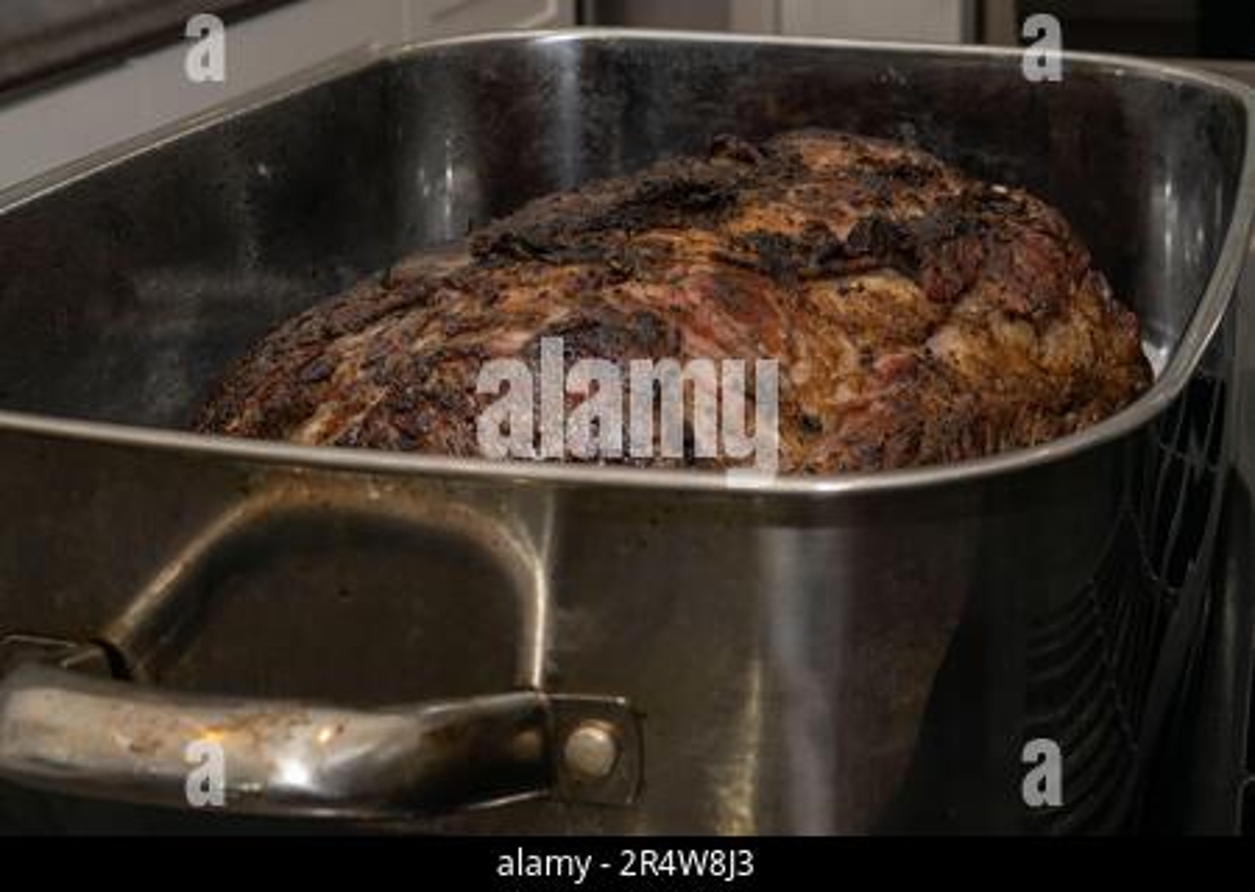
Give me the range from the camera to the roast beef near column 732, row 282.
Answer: Somewhere near 874 mm.
